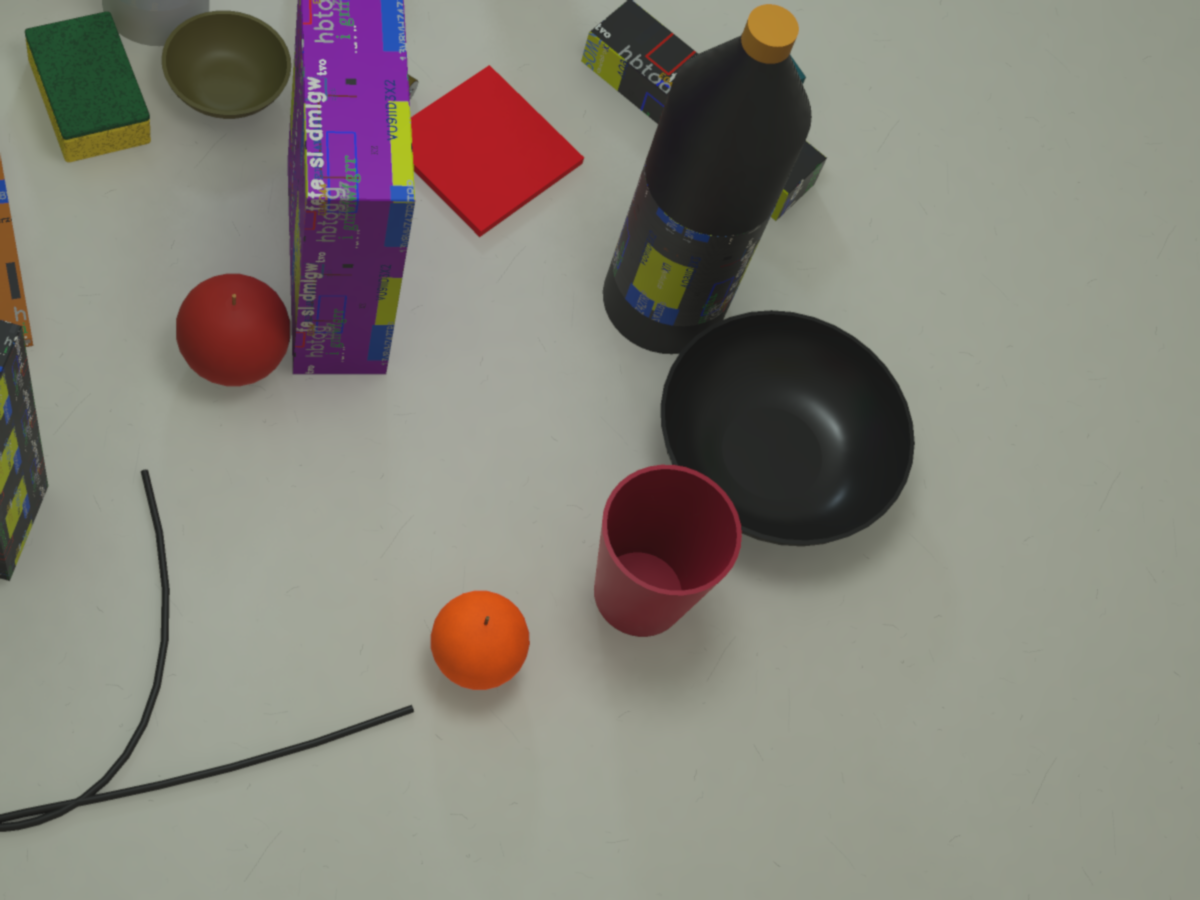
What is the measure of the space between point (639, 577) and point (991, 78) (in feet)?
1.715

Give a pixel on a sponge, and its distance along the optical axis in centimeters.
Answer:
[88, 86], 137.8 centimeters

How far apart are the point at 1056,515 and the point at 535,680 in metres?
0.391

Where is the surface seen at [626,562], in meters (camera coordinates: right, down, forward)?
(0.017, 0.074, 1.325)

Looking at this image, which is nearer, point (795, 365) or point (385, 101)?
point (385, 101)

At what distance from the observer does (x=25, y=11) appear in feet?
4.715

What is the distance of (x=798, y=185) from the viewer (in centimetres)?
144.4

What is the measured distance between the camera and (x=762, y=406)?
139.5 cm

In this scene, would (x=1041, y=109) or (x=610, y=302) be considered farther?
(x=1041, y=109)

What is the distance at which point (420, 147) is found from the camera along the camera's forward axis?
4.707 ft

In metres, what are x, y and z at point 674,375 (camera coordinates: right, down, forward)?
(0.050, -0.050, 1.348)

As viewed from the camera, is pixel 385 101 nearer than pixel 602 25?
Yes

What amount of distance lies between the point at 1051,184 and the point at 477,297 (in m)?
0.456

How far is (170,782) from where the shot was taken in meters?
1.209

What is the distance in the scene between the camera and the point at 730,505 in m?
1.243

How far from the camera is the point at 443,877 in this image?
1.217m

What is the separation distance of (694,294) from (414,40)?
1.049 feet

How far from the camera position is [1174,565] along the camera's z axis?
140.1 centimetres

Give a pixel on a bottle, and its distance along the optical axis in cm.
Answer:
[709, 185], 122.1 cm
